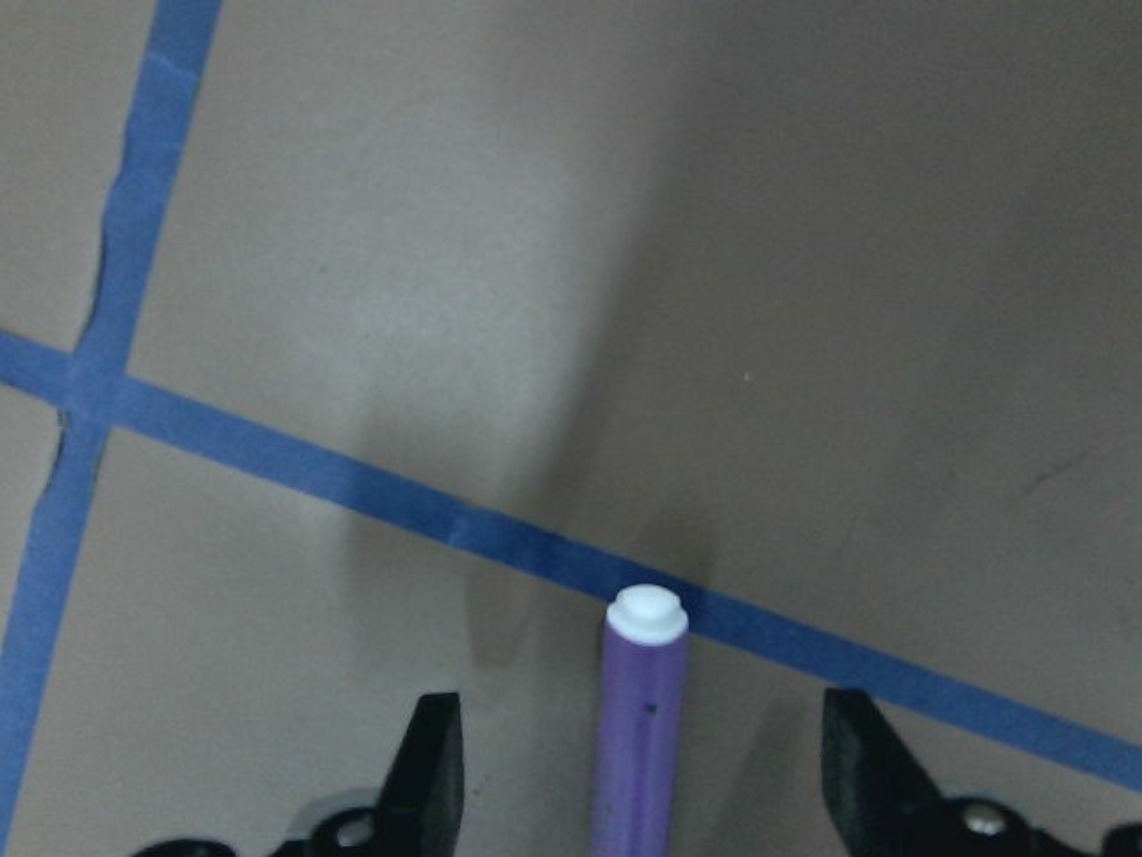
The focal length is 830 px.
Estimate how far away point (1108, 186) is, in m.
0.143
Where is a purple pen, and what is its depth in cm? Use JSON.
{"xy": [645, 638], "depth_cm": 15.2}
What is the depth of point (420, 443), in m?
0.154
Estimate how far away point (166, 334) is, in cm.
14.8
